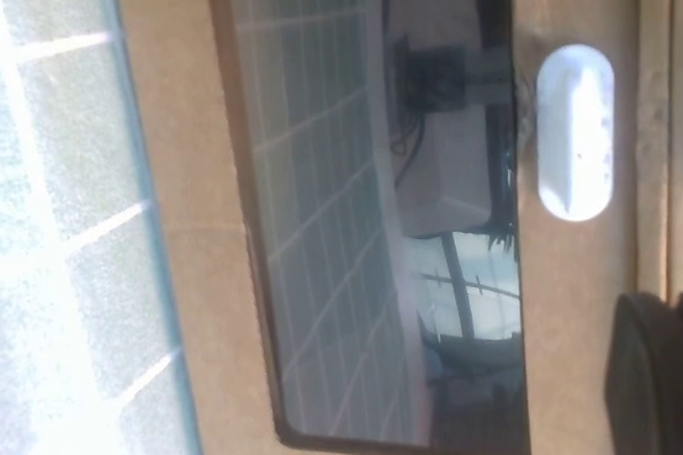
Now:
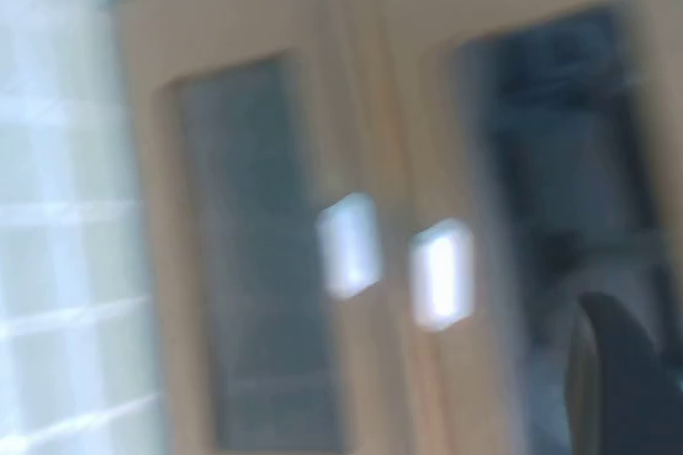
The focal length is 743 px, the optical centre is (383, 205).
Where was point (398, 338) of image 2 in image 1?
hidden
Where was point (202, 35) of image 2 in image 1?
out of view
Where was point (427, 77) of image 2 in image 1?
out of view
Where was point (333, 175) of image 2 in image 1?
[550, 0]
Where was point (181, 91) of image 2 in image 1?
out of view
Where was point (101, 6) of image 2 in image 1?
out of view
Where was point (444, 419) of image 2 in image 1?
out of view
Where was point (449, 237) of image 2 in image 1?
out of view
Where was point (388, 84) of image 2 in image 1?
out of view
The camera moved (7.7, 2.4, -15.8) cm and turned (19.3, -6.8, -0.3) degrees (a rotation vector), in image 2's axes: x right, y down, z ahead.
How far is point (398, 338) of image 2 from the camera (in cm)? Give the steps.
Same point in image 1: hidden, so can't triangulate
Estimated depth: about 30.7 cm
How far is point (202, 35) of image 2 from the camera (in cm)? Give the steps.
Same point in image 1: out of view, so can't triangulate
Estimated depth: about 35.0 cm
